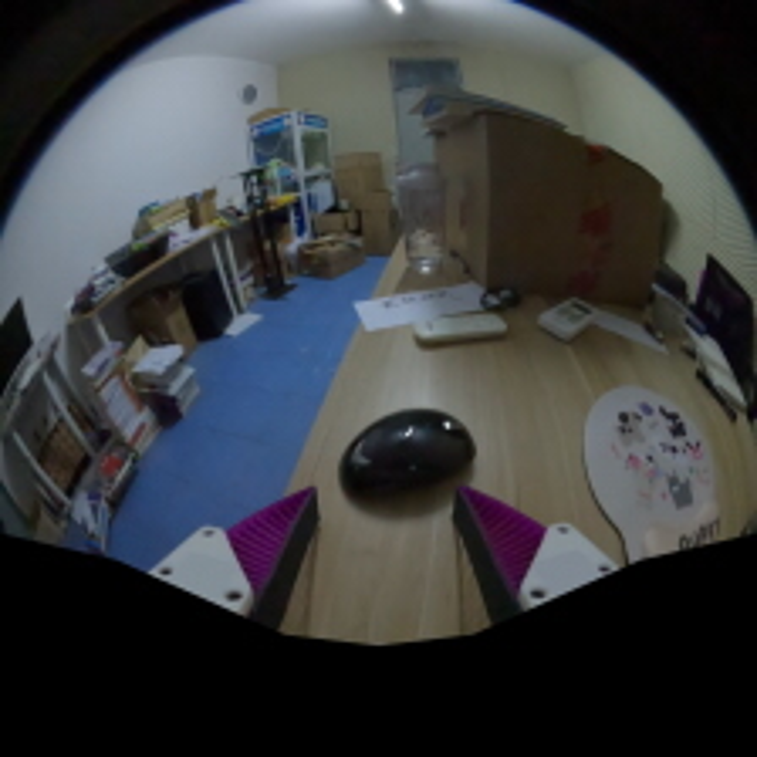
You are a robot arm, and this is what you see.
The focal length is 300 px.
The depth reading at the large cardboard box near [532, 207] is 14 in.
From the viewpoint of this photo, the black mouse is 8 in away.
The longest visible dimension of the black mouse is 4 in.
